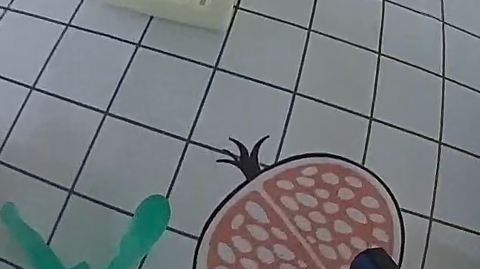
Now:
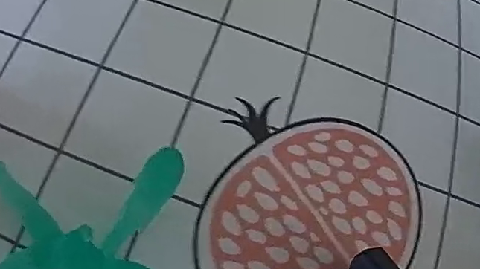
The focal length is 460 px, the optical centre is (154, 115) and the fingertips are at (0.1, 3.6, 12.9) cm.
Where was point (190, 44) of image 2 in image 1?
[187, 89]
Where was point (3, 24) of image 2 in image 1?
[15, 74]
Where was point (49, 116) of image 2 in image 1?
[60, 160]
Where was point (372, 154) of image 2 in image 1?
[356, 185]
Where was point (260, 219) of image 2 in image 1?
[252, 249]
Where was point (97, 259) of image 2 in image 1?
out of view
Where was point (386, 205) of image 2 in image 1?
[370, 231]
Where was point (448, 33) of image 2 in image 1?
[432, 64]
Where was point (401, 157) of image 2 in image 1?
[384, 186]
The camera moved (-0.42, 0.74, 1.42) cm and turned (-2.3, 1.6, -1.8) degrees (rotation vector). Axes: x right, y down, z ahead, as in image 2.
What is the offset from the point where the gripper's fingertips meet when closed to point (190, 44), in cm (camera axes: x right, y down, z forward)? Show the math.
In image 1: (187, 89)
Lens distortion: small
Without the rotation = (187, 89) rotated by (2.3, -1.6, 1.8) degrees = (175, 71)
Disparity in y = 71 - 44 = 27 px
Pixels from centre = 71 - 115 = -44 px
Depth = (focal length * move down - pixels from centre * move ahead) / disparity = (460 * 0.74 - (-44) * 1.42) / 27 = (340.4 - (-62.48)) / 27 = 402.88 / 27 = 14.9 cm
Right of the camera = (x - centre x) * depth / focal length = (190 - 154) * 14.9 / 460 = 1.2 cm
Down from the camera = (y - centre y) * depth / focal length = (44 - 115) * 14.9 / 460 = -2.3 cm
From the fingertips = (right, down, depth) - fingertips = (1.2, -2.3, 14.9) - (0.1, 3.6, 12.9) = (1.1, -5.9, 2.0) cm
Is that point where the fingertips would close? no
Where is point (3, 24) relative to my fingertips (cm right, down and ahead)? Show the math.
In image 1: (15, 74)
Lens distortion: too large to triangulate
Depth ≈ 14.6 cm
Right of the camera ≈ -5.1 cm
Down from the camera ≈ -3.1 cm
From the fingertips = (right, down, depth) - fingertips = (-5.1, -3.1, 14.6) - (0.1, 3.6, 12.9) = (-5.2, -6.7, 1.7) cm
Is that point where the fingertips would close? no
